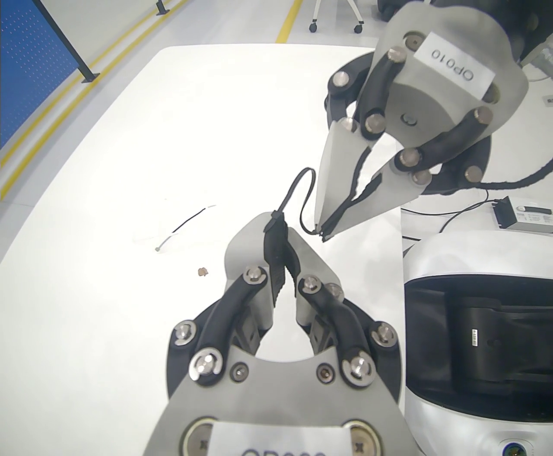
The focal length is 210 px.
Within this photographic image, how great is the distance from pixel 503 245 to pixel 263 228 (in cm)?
69.7

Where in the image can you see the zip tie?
(292, 188)

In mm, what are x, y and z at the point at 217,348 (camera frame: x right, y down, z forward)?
(-19, 36, 61)

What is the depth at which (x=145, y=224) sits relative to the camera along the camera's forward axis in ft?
0.978

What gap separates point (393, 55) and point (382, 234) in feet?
0.721

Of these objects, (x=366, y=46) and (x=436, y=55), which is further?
(x=366, y=46)

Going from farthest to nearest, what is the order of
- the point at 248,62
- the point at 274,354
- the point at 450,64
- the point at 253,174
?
the point at 248,62
the point at 253,174
the point at 274,354
the point at 450,64

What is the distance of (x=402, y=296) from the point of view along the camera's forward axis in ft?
0.756

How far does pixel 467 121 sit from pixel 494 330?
689 mm

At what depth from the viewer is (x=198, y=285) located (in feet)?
0.838

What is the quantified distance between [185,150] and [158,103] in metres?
0.169

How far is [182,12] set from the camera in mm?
2243

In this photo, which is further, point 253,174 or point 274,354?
point 253,174

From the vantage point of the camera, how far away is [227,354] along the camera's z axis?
6.2 centimetres

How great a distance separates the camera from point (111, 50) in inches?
73.93

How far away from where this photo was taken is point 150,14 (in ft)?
7.080

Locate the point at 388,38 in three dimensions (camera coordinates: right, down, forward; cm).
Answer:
(4.6, -8.3, 8.4)

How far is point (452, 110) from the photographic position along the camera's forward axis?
78mm
